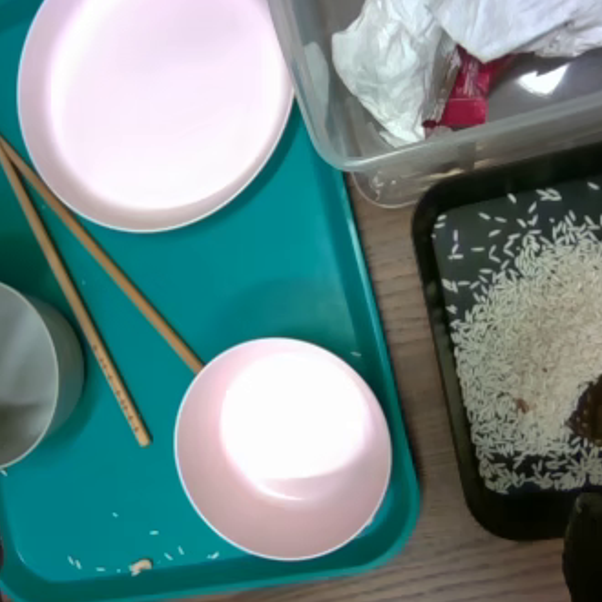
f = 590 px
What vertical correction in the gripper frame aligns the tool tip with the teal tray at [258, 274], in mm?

Down: 62 millimetres

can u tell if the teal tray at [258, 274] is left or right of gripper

Left

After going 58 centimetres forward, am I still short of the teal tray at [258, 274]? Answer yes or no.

No

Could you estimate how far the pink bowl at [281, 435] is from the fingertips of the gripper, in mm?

262 millimetres

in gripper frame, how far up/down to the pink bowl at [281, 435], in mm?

Down: 145 millimetres

